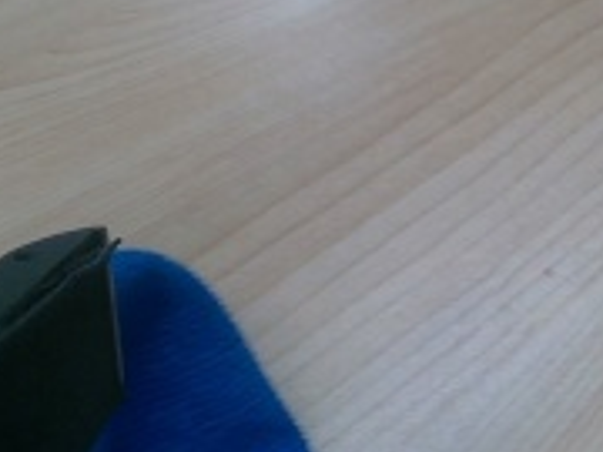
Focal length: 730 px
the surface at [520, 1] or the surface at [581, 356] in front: the surface at [581, 356]
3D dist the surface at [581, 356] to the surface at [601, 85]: 99 millimeters
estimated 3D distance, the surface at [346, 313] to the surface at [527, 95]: 98 millimeters
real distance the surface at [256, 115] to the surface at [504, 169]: 79 millimeters
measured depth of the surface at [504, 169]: 214 millimeters
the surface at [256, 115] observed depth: 232 millimeters
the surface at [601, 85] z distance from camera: 231 millimeters
